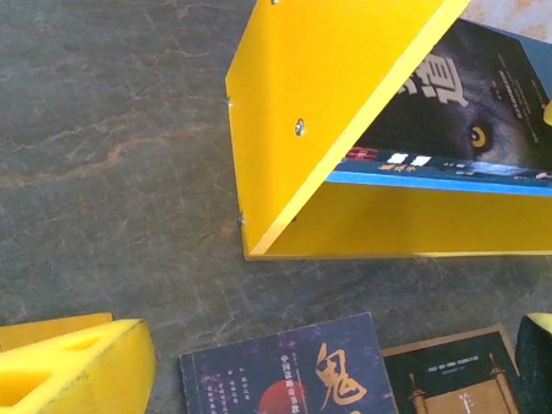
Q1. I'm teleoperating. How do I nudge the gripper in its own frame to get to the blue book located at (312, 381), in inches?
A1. 0.6 inches to the left, 8.8 inches down and 6.9 inches forward to reach the blue book located at (312, 381).

